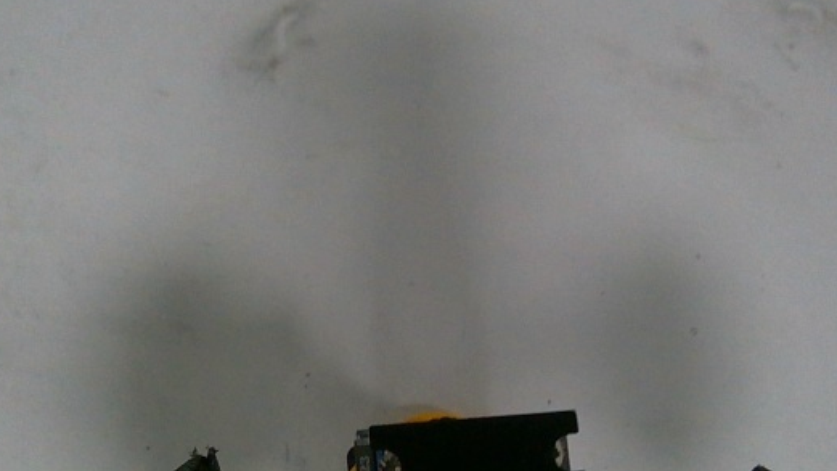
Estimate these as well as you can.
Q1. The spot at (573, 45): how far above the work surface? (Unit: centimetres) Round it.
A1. 0 cm

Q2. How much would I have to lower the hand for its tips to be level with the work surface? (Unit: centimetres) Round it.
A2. 7 cm

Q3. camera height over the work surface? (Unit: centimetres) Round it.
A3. 17 cm

